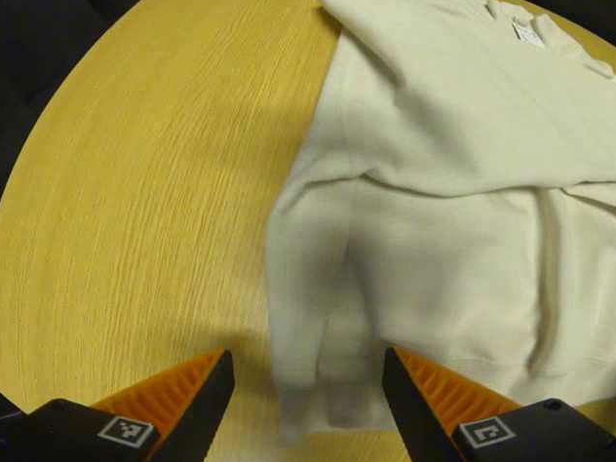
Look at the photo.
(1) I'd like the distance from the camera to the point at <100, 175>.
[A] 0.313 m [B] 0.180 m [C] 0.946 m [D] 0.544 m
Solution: [B]
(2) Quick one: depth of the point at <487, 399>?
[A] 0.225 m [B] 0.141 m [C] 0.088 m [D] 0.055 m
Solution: [C]
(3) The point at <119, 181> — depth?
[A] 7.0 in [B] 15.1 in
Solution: [A]
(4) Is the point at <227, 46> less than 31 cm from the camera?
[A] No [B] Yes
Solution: [B]
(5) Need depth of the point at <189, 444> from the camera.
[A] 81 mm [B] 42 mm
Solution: [A]
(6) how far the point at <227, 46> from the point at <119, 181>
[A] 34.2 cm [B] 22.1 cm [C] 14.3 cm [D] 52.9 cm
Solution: [C]
